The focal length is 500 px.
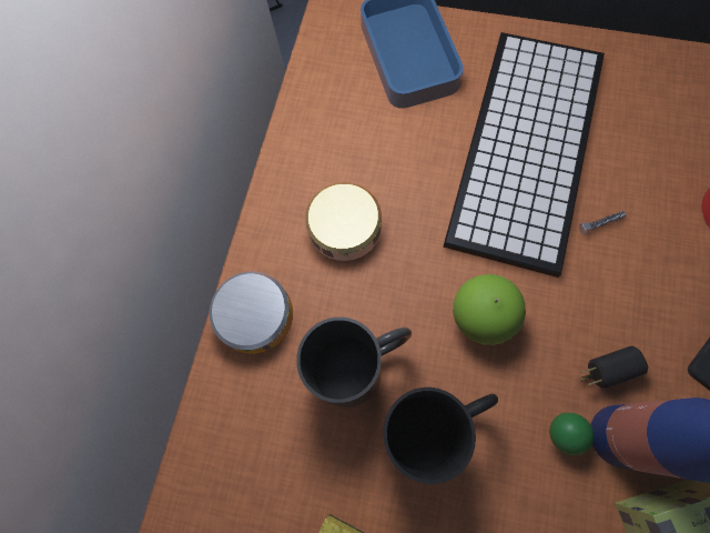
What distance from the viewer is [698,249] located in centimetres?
55.8

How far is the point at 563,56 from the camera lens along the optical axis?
2.048 feet

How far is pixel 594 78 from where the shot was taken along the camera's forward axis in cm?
61.6

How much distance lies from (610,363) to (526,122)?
0.290 metres

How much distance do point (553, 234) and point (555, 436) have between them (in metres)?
0.212

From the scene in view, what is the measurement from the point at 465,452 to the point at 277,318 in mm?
224

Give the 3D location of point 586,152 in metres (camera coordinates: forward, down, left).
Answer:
(0.601, -0.136, -0.276)

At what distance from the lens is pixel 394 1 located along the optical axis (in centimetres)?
66.4

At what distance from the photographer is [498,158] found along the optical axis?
58.6cm

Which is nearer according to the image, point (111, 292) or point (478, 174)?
point (111, 292)

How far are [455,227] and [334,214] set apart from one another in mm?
137

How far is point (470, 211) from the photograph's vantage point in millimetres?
568

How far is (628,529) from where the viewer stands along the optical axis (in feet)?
1.545

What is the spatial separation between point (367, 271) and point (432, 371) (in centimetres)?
13.0

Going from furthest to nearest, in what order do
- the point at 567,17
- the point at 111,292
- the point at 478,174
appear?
the point at 567,17 → the point at 478,174 → the point at 111,292

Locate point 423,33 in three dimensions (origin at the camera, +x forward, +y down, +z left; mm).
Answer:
(662, -306, -90)

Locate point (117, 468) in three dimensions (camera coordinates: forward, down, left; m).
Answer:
(0.594, 0.238, 0.281)

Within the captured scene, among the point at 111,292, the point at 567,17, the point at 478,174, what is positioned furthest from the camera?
the point at 567,17

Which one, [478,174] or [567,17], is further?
[567,17]

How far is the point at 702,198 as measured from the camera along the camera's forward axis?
1.875 ft

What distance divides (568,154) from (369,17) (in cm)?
32.0

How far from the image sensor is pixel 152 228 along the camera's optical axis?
0.565m
